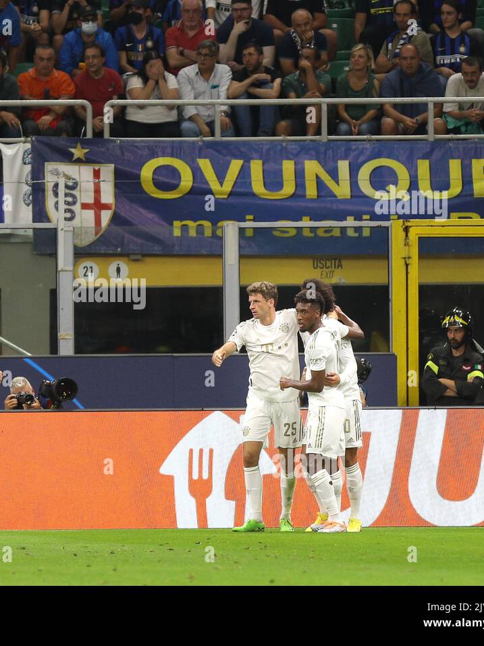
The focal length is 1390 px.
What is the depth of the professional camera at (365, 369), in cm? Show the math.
Endpoints: (359, 357), (361, 384)
Actual size ≈ 27.2 cm
Apparent size = √((361 - 359)² + (384 - 357)²) = 27 px
Depth = focal length × actual size / apparent size = 1390 × 27.2 / 27 = 1400.3 cm
